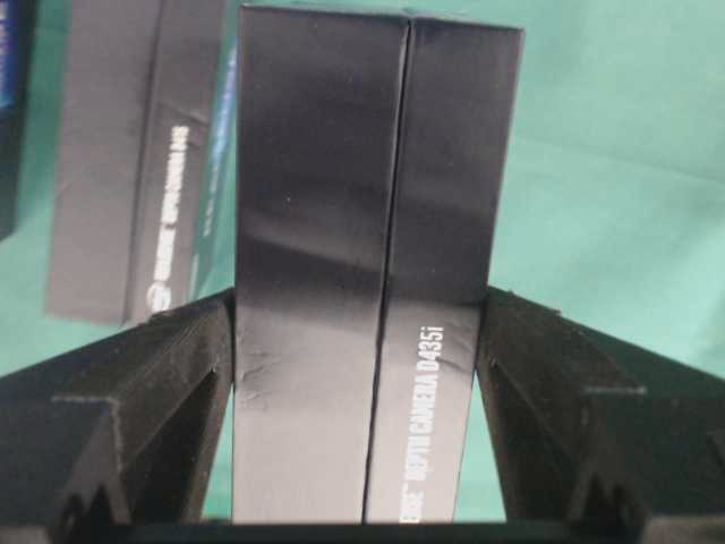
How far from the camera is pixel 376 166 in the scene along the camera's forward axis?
0.13m

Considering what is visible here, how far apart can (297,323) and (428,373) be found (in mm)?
29

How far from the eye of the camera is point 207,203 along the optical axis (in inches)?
12.23

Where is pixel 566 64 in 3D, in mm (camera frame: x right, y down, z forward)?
(101, -105, 356)

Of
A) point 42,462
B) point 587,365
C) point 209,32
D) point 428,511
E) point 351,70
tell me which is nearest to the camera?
point 42,462

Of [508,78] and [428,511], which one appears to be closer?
[508,78]

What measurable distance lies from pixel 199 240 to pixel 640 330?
23.9 centimetres

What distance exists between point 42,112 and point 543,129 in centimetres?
24.3

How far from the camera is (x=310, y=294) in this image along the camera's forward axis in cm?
14.2

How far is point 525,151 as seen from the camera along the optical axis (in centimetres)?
36.7

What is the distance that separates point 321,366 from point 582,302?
0.27 meters

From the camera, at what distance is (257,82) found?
12.9 cm

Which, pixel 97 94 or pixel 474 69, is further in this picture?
pixel 97 94

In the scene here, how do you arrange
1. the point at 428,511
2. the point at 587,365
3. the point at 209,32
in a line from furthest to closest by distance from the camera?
the point at 209,32 > the point at 428,511 > the point at 587,365

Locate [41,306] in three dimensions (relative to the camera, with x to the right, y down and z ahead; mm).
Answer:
(-163, 13, 380)

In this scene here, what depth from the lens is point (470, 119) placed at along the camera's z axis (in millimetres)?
132

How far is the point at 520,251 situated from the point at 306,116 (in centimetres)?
26.8

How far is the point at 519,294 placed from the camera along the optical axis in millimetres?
388

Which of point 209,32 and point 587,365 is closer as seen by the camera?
point 587,365

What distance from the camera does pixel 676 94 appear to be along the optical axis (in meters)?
0.36

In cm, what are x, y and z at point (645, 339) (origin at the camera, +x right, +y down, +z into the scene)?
(15.4, 3.1, 39.7)

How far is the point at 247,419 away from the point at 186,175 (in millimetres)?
148

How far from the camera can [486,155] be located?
0.13 metres
